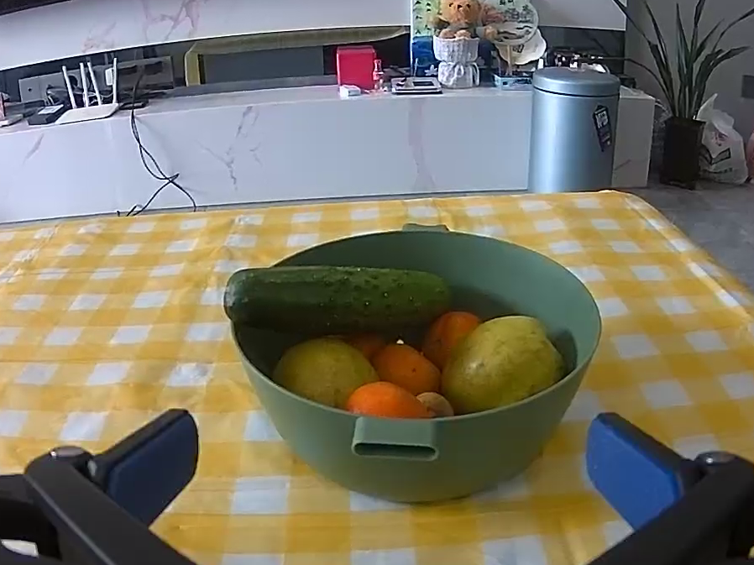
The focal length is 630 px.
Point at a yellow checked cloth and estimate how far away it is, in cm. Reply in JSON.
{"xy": [79, 329], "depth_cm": 47.2}
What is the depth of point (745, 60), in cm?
207.0
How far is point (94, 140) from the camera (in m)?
1.76
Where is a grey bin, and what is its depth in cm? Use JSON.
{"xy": [573, 105], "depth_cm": 159.3}
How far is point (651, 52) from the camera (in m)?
1.90
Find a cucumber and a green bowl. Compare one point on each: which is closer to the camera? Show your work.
Cucumber: pixel (275, 298), depth ≈ 32.2 cm
Green bowl: pixel (383, 457), depth ≈ 24.3 cm
Depths: 24.3 < 32.2
Closer to the camera: green bowl
